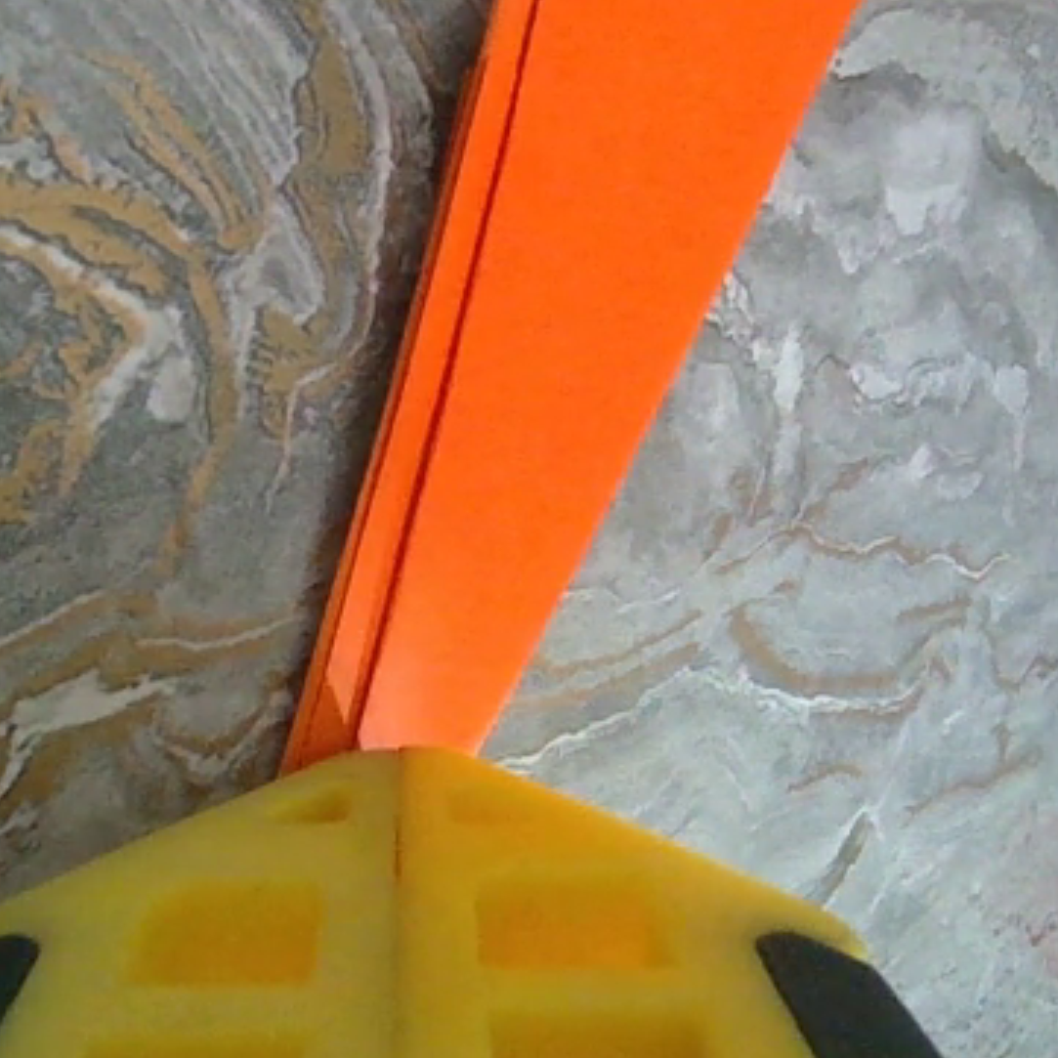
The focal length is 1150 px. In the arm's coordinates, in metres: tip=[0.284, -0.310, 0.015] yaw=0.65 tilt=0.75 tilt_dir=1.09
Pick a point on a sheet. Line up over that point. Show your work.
Sheet: at (649, 183)
Where the gripper would land: (369, 806)
Offset right in the image ≈ 0.030 m
Offset up in the image ≈ 0.051 m
Image right, in the arm's axes = (cos(yaw), sin(yaw)) = (cos(0.65), sin(0.65)) = (0.796, 0.605)
Image up, in the arm's axes = (-sin(yaw), cos(yaw)) = (-0.605, 0.796)
Move = offset right × image right + offset up × image up = 0.030 × (0.796, 0.605) + 0.051 × (-0.605, 0.796) = (-0.007, 0.059) m
Target = tip + move = (0.284, -0.310) + (-0.007, 0.059) = (0.277, -0.251) m
Distance to move = √((-0.007)² + 0.059²) = 0.059 m
Lined up before moving (within 0.02 m)? 0.059 ≥ 0.02, so no
